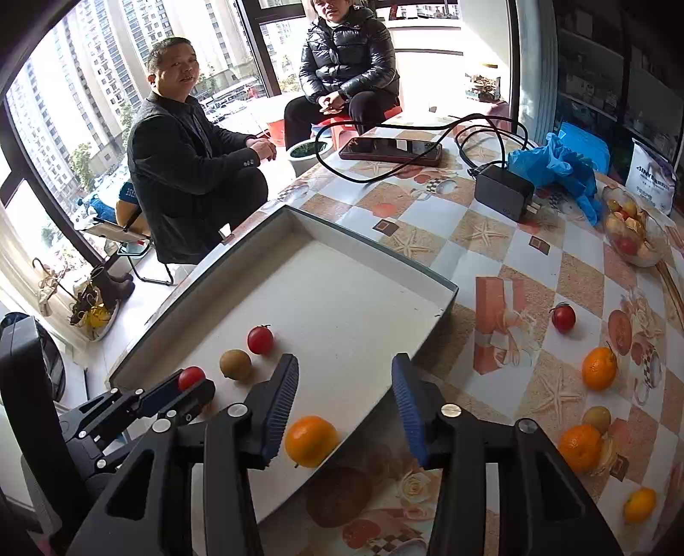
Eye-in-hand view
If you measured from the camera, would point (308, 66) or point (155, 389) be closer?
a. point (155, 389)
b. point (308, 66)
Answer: a
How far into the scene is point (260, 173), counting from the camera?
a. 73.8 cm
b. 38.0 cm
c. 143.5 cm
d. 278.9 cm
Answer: a
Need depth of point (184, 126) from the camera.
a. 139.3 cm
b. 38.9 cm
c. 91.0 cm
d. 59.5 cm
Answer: d
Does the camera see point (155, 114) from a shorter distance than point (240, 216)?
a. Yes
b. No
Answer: a
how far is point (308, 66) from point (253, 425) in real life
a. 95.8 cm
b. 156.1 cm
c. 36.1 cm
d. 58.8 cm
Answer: b
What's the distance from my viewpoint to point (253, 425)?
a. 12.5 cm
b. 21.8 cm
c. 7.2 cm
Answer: c
